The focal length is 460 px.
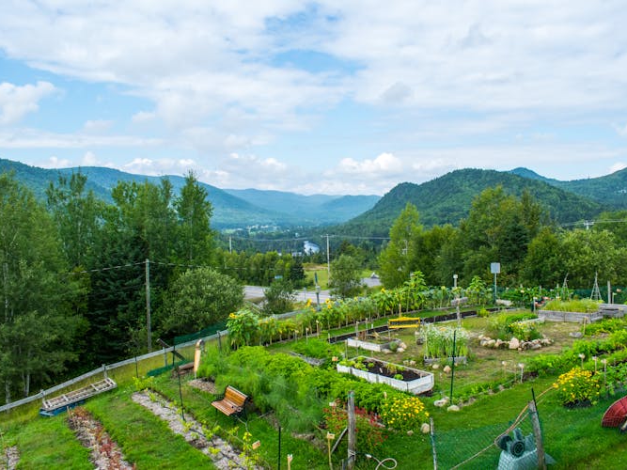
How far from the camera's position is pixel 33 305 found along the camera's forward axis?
1878 cm

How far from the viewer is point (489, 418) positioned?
8.90 m

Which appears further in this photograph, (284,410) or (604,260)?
(604,260)

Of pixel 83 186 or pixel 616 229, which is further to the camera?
pixel 616 229

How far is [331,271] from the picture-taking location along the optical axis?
35.5m

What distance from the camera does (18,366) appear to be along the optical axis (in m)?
17.7

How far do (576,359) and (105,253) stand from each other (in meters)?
23.2

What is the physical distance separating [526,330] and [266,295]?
17815 millimetres

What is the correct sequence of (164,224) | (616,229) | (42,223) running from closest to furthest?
(42,223), (164,224), (616,229)

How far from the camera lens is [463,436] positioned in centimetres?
772

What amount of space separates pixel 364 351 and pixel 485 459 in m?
7.93

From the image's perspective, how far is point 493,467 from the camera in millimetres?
6958

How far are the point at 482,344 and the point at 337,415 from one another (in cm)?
838

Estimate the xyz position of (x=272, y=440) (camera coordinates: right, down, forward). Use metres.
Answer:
(-0.80, 3.99, 8.89)

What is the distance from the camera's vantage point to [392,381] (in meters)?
10.8

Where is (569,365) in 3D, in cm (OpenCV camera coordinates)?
(642, 327, 1139)

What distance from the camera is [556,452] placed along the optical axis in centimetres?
707

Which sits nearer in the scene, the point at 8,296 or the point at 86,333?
the point at 8,296

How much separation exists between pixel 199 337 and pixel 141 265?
11.8 m

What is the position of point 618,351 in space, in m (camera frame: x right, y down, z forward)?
(8.27, 3.15, 12.31)

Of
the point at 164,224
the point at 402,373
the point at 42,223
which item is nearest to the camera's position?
the point at 402,373

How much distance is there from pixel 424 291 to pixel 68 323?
1607cm

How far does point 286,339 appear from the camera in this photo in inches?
695
